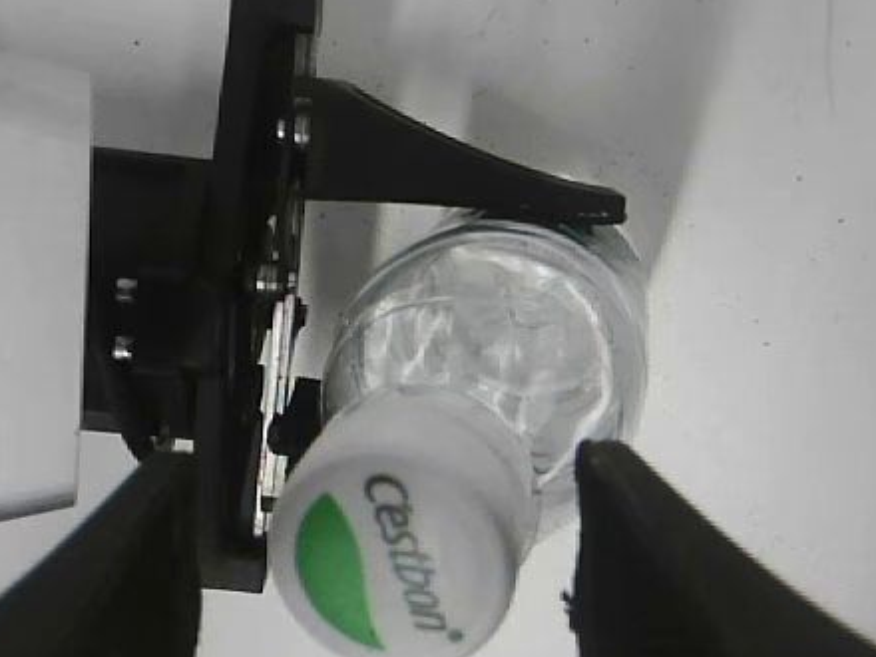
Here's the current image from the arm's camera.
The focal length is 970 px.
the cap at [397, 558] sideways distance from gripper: 0.1 cm to the right.
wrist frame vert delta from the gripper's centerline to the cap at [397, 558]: 0.1 cm down.
